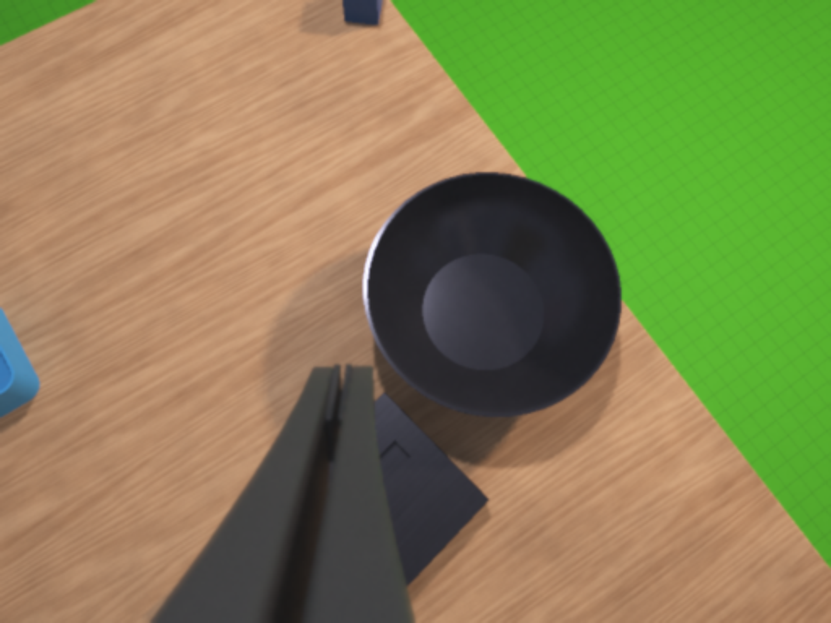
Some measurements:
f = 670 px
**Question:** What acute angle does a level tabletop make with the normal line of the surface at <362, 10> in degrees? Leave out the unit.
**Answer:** 0

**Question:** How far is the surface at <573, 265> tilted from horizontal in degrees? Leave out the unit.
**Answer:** 49

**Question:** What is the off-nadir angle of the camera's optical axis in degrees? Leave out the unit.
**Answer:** 17

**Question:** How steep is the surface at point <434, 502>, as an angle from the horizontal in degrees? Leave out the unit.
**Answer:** 0

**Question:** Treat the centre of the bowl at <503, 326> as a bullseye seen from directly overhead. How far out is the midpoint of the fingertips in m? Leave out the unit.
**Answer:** 0.122

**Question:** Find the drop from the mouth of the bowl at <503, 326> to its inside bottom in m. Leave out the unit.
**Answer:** 0.045

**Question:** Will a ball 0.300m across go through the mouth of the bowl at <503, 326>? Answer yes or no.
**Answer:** No.

